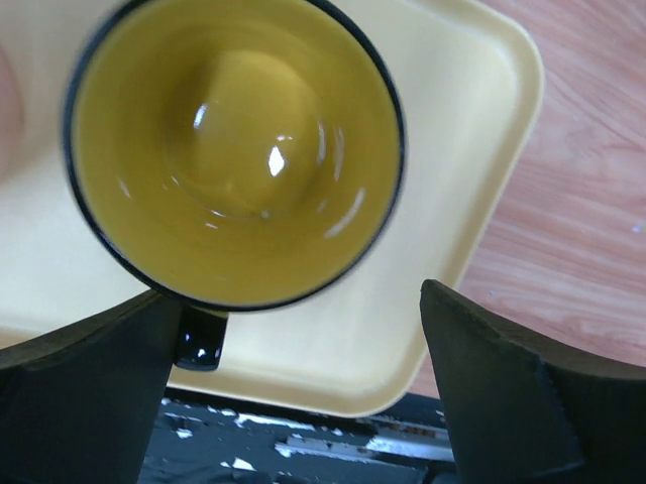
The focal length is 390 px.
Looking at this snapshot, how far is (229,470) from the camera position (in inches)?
9.38

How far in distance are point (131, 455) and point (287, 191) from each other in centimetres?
11.9

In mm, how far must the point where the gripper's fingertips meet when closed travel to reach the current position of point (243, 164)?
68

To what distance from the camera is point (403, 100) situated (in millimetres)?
189

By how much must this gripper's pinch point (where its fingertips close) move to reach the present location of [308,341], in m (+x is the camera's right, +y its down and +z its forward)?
(0.000, 0.037, 0.070)

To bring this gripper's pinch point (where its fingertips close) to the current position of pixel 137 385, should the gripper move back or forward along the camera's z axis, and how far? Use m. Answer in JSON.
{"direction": "back", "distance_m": 0.039}

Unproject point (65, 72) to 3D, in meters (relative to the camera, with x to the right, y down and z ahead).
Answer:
(-0.105, -0.069, 0.160)

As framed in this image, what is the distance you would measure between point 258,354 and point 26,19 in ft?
0.595

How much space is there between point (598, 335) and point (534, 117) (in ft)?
0.545

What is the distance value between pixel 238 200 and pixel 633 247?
0.807ft

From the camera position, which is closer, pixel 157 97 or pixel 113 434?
pixel 113 434

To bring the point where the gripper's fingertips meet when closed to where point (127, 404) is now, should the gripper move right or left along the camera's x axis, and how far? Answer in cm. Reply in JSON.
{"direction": "left", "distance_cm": 4.5}

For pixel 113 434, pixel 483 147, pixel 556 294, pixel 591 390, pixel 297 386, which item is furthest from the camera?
pixel 556 294

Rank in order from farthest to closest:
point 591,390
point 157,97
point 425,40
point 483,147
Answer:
point 483,147 → point 425,40 → point 157,97 → point 591,390

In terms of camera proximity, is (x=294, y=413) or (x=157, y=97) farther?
(x=294, y=413)

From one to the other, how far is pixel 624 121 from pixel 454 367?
0.197 m

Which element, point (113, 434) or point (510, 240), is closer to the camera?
point (113, 434)

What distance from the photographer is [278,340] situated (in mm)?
215

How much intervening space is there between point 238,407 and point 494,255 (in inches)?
6.83

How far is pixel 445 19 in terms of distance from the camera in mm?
181

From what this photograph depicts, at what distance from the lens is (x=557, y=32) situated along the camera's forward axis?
0.644 feet

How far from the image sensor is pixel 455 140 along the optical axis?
0.654 feet

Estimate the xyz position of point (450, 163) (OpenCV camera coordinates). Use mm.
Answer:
(68, -39, 203)

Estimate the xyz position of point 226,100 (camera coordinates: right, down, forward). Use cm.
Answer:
(-4.1, -6.0, 17.0)

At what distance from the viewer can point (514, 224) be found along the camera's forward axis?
225 millimetres

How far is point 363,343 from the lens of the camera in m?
0.226

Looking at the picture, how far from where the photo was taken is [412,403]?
0.252 meters
